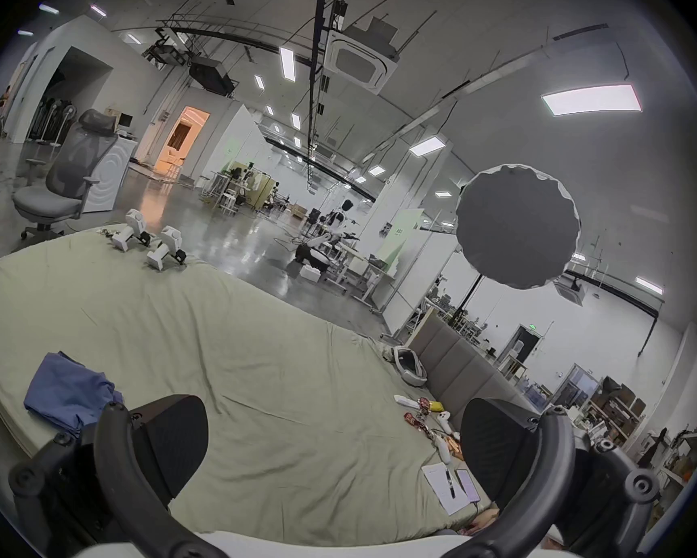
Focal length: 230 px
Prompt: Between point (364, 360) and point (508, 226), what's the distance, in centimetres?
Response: 117

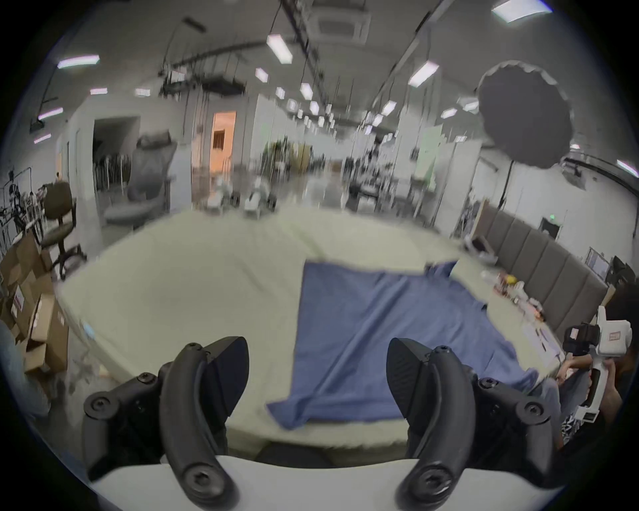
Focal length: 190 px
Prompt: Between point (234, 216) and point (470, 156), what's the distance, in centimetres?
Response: 342

